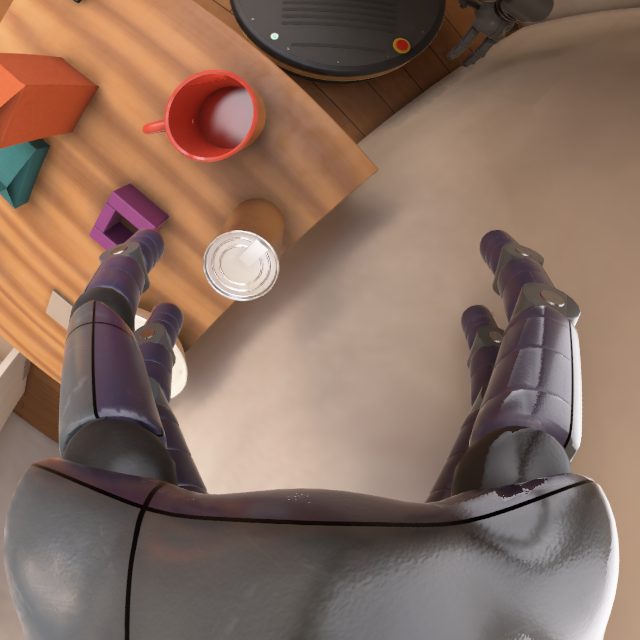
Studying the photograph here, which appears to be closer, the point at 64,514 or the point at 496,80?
the point at 64,514

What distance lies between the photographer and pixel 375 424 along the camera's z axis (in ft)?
0.740

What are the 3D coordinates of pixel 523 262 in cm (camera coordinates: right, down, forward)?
(7.6, -2.2, 9.9)

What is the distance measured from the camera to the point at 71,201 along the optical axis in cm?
31.0

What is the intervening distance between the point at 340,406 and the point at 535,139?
1.254 ft

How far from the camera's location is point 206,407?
48.8 cm

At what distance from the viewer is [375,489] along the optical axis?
18.8 cm

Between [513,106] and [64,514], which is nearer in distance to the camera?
[64,514]

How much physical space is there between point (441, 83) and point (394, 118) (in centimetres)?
22.0

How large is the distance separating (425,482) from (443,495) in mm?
106

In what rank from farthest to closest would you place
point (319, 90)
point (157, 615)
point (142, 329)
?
point (319, 90) → point (142, 329) → point (157, 615)

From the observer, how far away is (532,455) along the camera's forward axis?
0.125 feet

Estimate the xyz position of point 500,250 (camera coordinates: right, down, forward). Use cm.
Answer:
(7.8, -3.0, 11.8)

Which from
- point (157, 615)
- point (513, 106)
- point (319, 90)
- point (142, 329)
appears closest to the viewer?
point (157, 615)

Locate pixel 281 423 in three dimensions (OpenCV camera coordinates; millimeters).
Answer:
(-40, 107, 312)

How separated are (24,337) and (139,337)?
581 millimetres

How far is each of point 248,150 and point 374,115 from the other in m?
0.843

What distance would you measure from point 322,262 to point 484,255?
38.0 centimetres

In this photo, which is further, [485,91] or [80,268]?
[485,91]

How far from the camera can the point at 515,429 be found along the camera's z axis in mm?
44

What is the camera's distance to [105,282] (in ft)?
0.285

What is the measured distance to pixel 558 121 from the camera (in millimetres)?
256

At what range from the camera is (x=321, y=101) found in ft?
2.898
